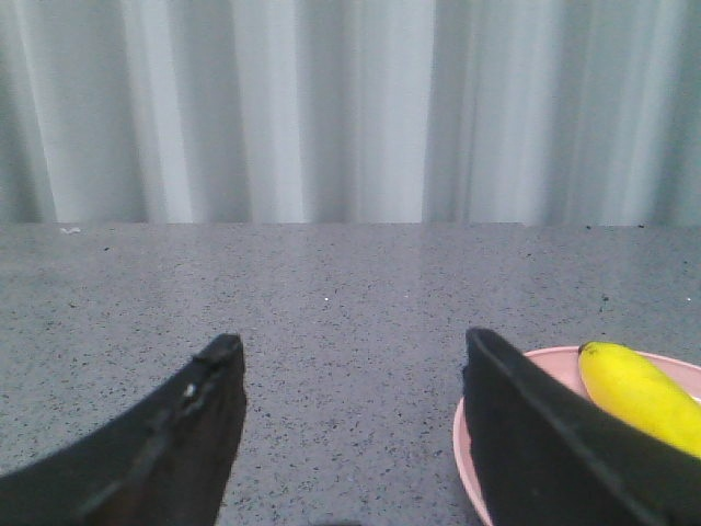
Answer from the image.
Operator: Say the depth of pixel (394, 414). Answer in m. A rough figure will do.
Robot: 0.36 metres
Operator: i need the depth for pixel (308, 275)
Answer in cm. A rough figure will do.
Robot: 56 centimetres
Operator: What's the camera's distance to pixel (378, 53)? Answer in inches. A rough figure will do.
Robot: 25 inches
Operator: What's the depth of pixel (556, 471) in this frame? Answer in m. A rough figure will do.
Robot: 0.07 metres
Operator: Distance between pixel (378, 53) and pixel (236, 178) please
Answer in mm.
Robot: 240 millimetres
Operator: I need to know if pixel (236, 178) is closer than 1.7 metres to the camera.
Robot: yep
